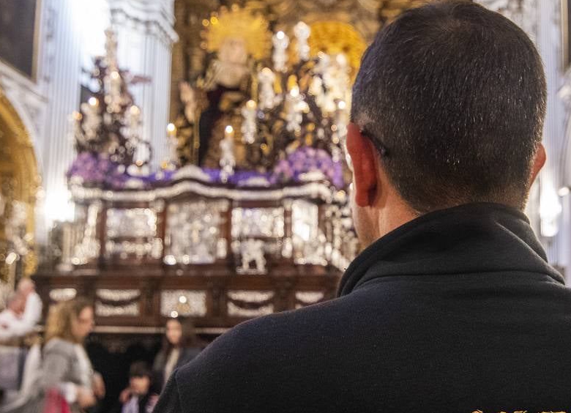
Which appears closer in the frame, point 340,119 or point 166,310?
point 166,310

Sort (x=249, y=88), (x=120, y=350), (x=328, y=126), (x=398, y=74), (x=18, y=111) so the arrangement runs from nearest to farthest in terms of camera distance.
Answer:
(x=398, y=74) → (x=120, y=350) → (x=328, y=126) → (x=18, y=111) → (x=249, y=88)

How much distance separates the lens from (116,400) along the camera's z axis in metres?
6.92

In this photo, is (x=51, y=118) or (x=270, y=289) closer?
(x=270, y=289)

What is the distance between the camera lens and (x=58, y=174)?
12.8 m

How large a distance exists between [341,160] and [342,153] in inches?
10.3

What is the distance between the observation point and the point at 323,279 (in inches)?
299

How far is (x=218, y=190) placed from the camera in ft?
27.6

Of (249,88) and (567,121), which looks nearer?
(567,121)

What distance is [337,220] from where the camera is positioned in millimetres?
9231

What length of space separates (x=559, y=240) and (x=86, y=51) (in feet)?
35.2

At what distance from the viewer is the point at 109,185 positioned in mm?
8729

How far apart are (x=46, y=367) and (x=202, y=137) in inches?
544

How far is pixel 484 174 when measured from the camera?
91 centimetres

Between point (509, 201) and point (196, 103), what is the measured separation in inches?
670

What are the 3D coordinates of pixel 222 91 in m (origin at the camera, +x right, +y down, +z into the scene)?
(-1.76, -3.27, 18.43)

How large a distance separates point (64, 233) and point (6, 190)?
10.9 feet

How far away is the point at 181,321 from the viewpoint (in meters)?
5.88

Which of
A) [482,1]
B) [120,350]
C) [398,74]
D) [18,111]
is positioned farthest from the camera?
[482,1]

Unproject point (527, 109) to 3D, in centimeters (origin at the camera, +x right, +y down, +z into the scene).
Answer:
(37, -15, 93)

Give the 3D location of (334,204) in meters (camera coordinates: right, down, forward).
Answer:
(0.70, -0.02, 8.89)

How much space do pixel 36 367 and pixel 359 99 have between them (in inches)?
216

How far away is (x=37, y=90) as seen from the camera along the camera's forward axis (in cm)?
1247
